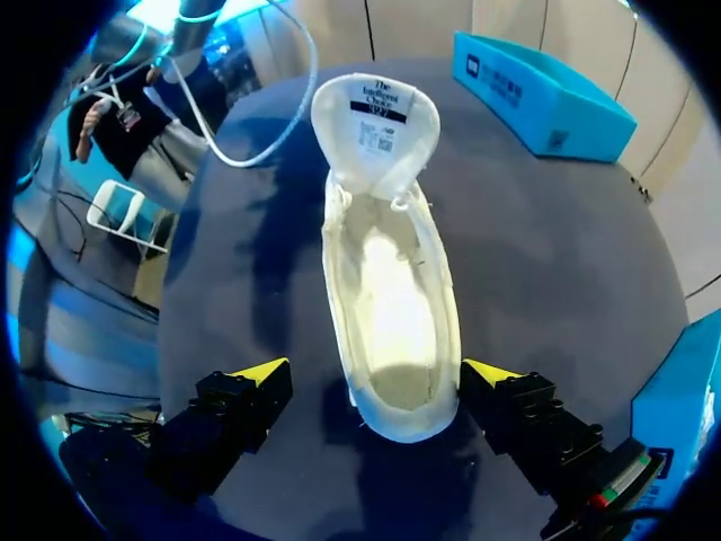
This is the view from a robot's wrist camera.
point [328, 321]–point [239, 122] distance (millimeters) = 587
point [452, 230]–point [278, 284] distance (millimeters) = 202
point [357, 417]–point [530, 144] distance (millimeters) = 456
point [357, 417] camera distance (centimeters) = 19
